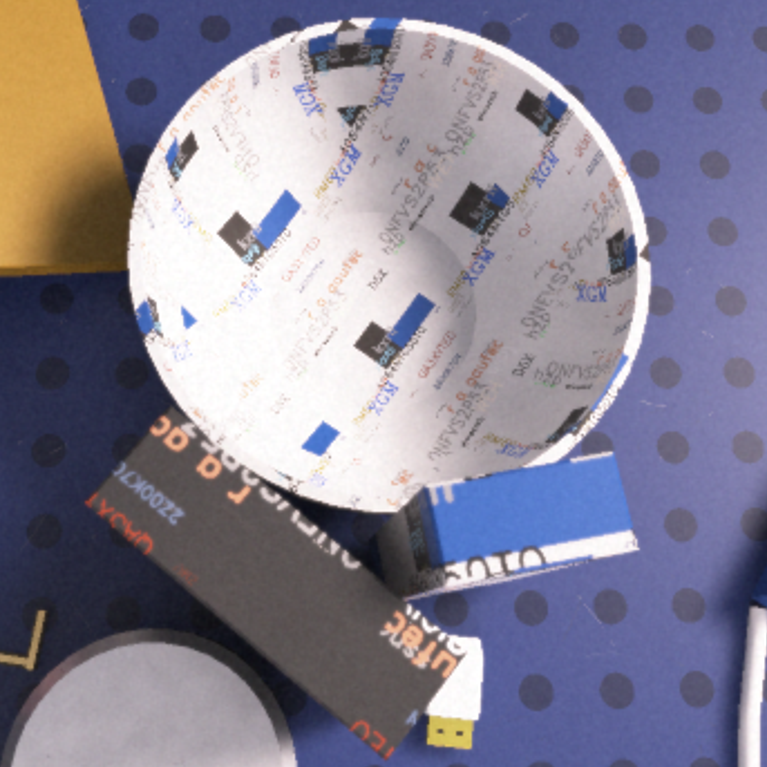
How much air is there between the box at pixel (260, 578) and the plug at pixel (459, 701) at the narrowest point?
approximately 8 mm
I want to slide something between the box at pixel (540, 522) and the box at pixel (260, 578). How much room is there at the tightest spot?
approximately 6 mm
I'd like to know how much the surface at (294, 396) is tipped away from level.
approximately 34°
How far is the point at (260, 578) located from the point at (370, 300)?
approximately 159 mm
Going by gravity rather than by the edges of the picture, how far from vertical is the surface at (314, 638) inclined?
approximately 90°
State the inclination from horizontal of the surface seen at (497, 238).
approximately 38°
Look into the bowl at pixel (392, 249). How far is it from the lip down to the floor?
approximately 60 mm
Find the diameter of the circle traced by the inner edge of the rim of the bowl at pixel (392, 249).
approximately 149 mm
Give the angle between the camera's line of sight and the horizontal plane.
approximately 75°
